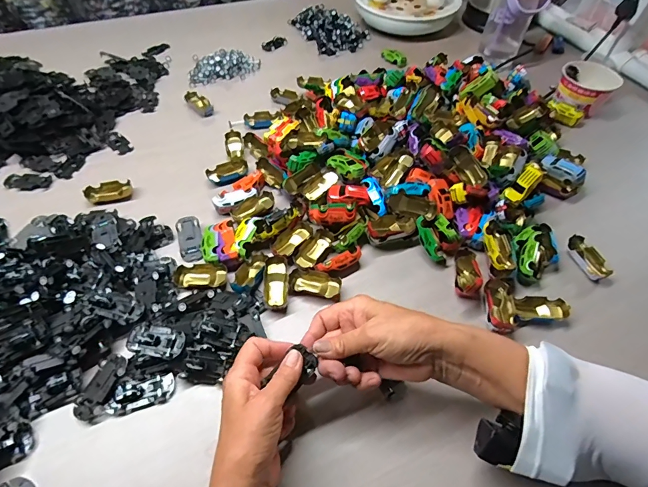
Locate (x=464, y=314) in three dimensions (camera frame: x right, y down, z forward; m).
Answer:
(0.173, 0.087, 0.464)

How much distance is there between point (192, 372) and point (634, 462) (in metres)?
0.397

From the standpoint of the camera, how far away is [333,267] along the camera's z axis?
47.0 centimetres

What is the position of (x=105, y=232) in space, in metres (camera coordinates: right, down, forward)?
(-0.279, -0.014, 0.482)

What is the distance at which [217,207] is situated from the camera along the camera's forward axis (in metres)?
0.527

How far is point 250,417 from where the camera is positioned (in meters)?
0.293

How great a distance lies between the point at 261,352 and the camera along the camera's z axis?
0.355 meters

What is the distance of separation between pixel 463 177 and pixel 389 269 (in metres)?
0.168

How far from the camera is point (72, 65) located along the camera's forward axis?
0.763m

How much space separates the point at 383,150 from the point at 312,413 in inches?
15.55

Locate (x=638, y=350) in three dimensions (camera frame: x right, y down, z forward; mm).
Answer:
(354, 120, 424)

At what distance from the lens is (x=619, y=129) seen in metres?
0.648

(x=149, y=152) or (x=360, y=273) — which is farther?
(x=149, y=152)

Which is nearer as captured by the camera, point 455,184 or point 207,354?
point 207,354

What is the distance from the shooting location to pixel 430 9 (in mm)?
888

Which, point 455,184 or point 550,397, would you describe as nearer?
point 550,397

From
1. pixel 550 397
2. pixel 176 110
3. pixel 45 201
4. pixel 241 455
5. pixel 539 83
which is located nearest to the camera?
pixel 241 455

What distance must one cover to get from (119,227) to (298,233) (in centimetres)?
23.8

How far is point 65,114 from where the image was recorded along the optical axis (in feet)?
2.051

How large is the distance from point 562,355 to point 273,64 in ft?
2.465

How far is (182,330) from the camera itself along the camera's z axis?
0.407 m

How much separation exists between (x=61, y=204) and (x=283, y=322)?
1.250 ft

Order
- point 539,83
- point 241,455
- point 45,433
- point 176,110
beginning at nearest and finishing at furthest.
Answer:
point 241,455
point 45,433
point 176,110
point 539,83
